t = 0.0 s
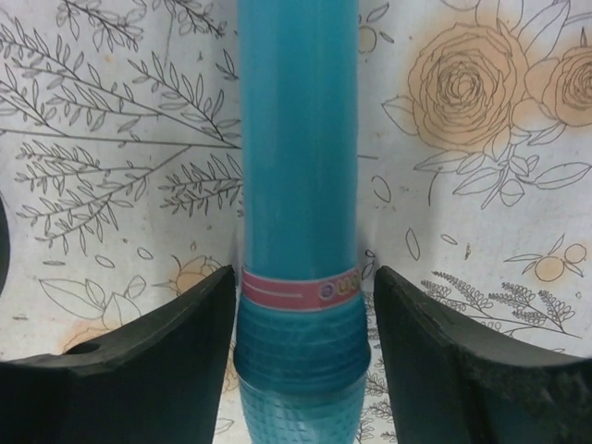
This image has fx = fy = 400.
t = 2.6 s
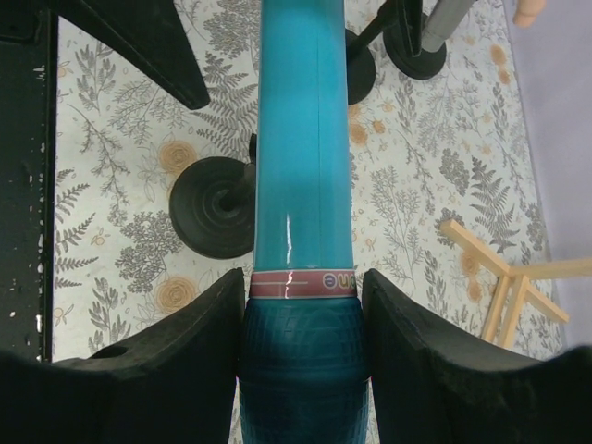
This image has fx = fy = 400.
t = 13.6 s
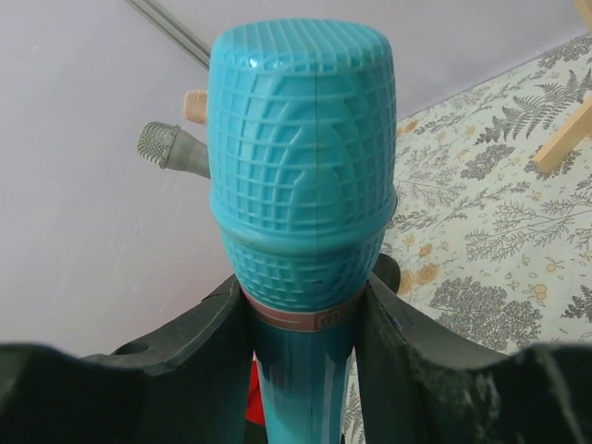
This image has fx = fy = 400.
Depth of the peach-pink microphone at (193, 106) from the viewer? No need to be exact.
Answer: 54 cm
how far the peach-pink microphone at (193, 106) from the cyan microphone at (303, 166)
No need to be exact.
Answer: 50 cm
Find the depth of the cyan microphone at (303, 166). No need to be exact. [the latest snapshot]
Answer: 8 cm
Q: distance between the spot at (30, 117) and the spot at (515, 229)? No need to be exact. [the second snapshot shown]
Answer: 66 cm
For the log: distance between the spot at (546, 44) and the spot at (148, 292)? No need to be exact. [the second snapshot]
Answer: 74 cm
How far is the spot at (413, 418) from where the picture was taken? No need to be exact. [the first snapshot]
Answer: 9 cm
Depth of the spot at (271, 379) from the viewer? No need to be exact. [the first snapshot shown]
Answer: 12 cm
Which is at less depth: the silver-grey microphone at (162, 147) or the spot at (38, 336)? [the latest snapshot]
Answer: the silver-grey microphone at (162, 147)
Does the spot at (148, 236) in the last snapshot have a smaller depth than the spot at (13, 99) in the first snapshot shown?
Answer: nope
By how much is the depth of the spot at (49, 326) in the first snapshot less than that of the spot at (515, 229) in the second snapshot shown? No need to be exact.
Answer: 47 cm
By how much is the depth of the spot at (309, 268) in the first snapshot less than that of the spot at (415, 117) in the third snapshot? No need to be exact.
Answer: 63 cm
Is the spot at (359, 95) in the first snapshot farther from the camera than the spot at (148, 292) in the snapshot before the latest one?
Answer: nope
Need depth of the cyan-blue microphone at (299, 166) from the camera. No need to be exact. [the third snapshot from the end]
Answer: 11 cm
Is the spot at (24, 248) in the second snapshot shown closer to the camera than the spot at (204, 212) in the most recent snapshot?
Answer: yep
